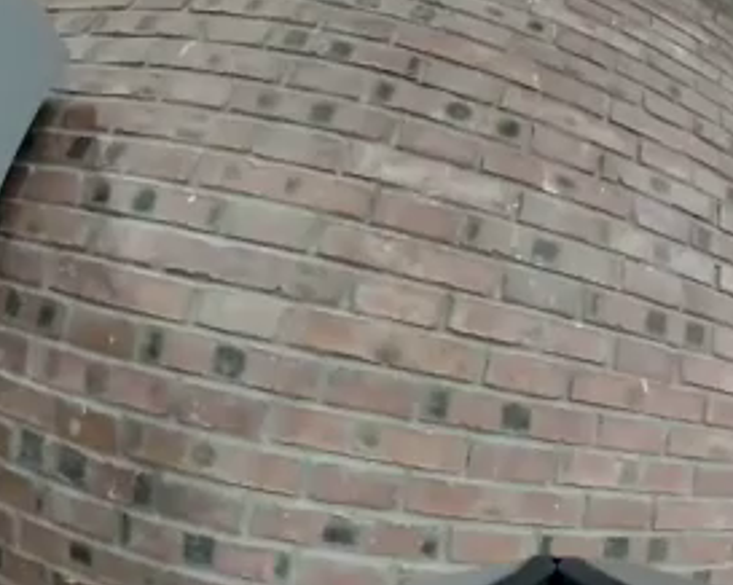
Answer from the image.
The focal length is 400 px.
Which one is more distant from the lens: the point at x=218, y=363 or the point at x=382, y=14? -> the point at x=382, y=14
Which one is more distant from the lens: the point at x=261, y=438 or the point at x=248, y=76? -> the point at x=248, y=76
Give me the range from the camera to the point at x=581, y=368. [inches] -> about 19.1 inches
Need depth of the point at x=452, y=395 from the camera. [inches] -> about 19.4 inches
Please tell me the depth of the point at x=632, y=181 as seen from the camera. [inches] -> about 21.6 inches
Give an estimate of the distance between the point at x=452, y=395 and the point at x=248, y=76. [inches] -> about 21.4 inches
